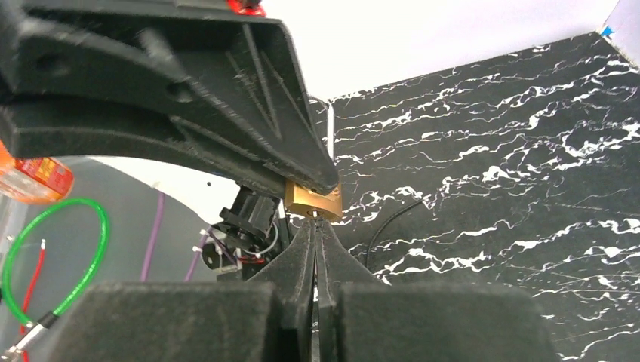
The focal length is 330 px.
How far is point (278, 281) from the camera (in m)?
0.080
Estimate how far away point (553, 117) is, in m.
0.582
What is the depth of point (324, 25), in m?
0.587
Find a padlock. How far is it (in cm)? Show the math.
Position in the image: (313, 203)
Edges: (284, 199), (341, 203)
Apparent span = √((341 − 284)² + (203 − 199)²) = 57 px
True span ≈ 2.8 cm
Distance from the camera = focal length × true span / apparent span = 330 × 2.8 / 57 = 16.2 cm
